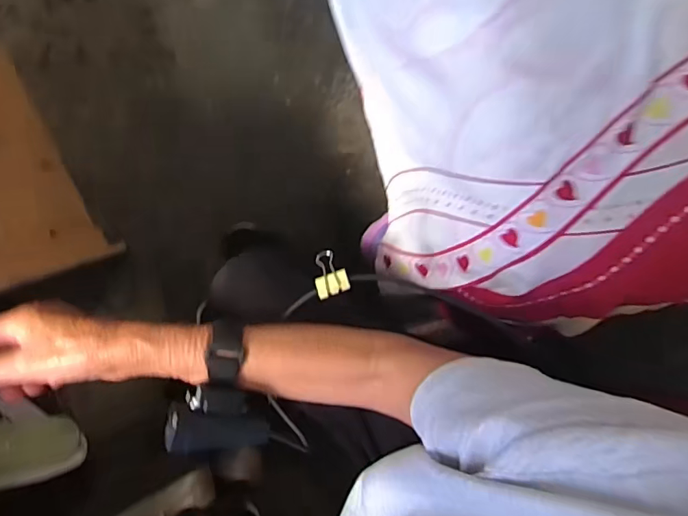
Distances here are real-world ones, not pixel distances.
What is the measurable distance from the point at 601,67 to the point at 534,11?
6.3 cm

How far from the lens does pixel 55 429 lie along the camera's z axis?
2.107 ft

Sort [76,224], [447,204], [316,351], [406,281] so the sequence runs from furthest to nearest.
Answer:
[76,224], [406,281], [447,204], [316,351]

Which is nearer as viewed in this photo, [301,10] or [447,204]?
[447,204]

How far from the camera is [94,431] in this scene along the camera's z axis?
0.862 metres

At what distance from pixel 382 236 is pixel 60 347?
362mm

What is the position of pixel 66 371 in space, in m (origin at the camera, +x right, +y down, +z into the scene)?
(-0.194, 0.080, 0.330)

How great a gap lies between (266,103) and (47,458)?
0.625 meters

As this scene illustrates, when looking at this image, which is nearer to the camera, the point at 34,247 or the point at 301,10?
the point at 34,247

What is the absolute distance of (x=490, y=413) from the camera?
250 mm

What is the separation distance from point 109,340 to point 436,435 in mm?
228

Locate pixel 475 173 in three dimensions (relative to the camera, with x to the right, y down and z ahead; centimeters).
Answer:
(10.7, -7.0, 40.1)

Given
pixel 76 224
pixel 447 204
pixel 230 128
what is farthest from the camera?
pixel 230 128

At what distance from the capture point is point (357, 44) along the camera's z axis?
0.521 m

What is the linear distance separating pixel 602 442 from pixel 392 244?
1.193 ft

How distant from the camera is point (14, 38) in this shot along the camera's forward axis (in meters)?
0.744

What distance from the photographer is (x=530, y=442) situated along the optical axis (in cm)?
21.6

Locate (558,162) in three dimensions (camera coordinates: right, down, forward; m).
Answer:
(0.159, -0.071, 0.371)

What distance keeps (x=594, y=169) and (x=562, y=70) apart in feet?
0.250

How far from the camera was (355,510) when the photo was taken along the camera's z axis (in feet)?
1.305

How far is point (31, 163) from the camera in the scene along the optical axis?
26.84 inches

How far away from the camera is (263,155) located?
0.836 meters

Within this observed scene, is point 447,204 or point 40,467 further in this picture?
point 40,467
